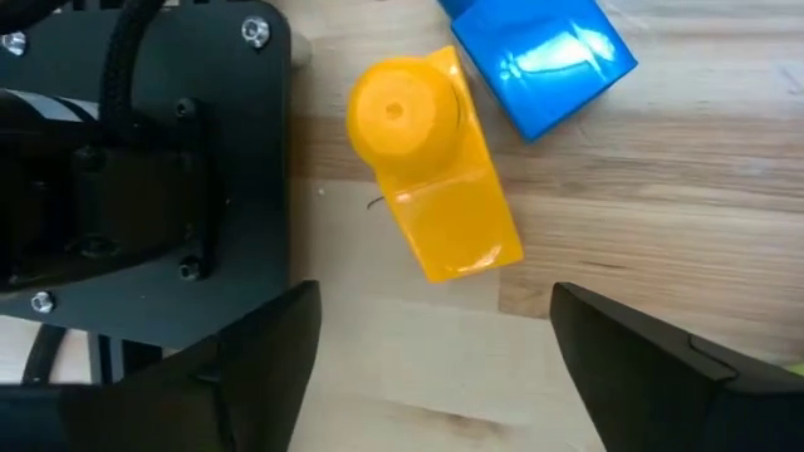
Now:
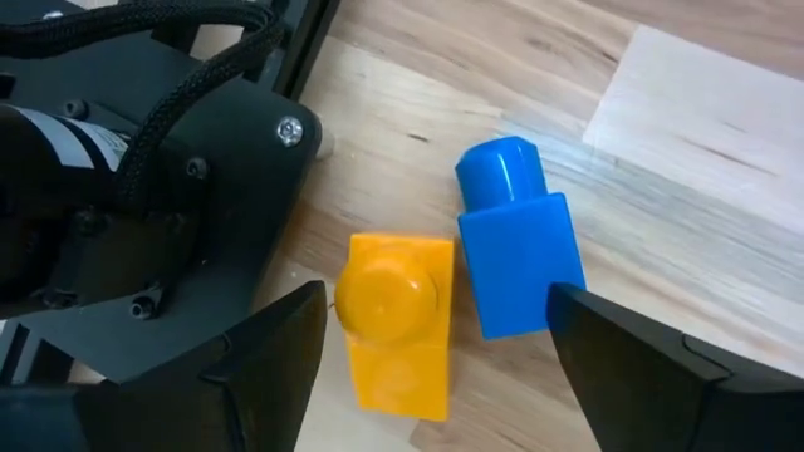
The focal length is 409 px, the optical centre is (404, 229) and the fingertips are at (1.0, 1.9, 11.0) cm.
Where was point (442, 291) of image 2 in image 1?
[462, 101]
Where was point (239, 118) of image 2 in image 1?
[205, 43]
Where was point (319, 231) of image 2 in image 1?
[328, 138]
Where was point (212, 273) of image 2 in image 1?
[241, 214]
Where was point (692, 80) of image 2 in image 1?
out of view
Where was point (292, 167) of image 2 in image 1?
[271, 70]
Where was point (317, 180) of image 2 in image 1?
[306, 89]
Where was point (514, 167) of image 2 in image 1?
out of view
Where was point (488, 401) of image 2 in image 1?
[564, 234]
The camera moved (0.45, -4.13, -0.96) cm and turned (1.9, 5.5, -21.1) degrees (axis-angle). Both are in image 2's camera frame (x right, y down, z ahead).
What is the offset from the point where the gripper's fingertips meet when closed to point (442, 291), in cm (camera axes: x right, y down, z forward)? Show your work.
Match in image 1: (462, 101)
Lens distortion: small
With the camera's turn undone = (462, 101) rotated by (-1.9, -5.5, 21.1) degrees = (462, 139)
Parallax in y = 139 - 291 = -152 px
Pixels from centre = 139 - 229 = -90 px
Depth = (focal length · move down - pixels from centre · move ahead) / parallax = (409 · (-4.13) - (-90) · (-0.96)) / (-152) = (-1689.17 - 86.4) / (-152) = -1775.57 / (-152) = 11.7 cm
Right of the camera = (x - centre x) · depth / focal length = (442 - 404) · 11.7 / 409 = 1.1 cm
Down from the camera = (y - centre y) · depth / focal length = (291 - 229) · 11.7 / 409 = 1.8 cm
Offset = (right, down, depth) - fingertips = (1.1, 1.8, 11.7) - (1.0, 1.9, 11.0) = (0.1, -0.1, 0.7) cm
Between the fingers? maybe
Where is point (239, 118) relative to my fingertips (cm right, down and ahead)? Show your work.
Match in image 1: (205, 43)
Lens distortion: small
With the camera's turn undone = (205, 43) rotated by (-1.9, -5.5, 21.1) degrees = (241, -16)
Parallax in y = -16 - 118 = -134 px
Pixels from centre = -16 - 229 = -245 px
Depth = (focal length · move down - pixels from centre · move ahead) / parallax = (409 · (-4.13) - (-245) · (-0.96)) / (-134) = (-1689.17 - 235.2) / (-134) = -1924.37 / (-134) = 14.4 cm
Right of the camera = (x - centre x) · depth / focal length = (239 - 404) · 14.4 / 409 = -5.8 cm
Down from the camera = (y - centre y) · depth / focal length = (118 - 229) · 14.4 / 409 = -3.9 cm
Offset = (right, down, depth) - fingertips = (-5.8, -3.9, 14.4) - (1.0, 1.9, 11.0) = (-6.8, -5.8, 3.4) cm
Between the fingers? no
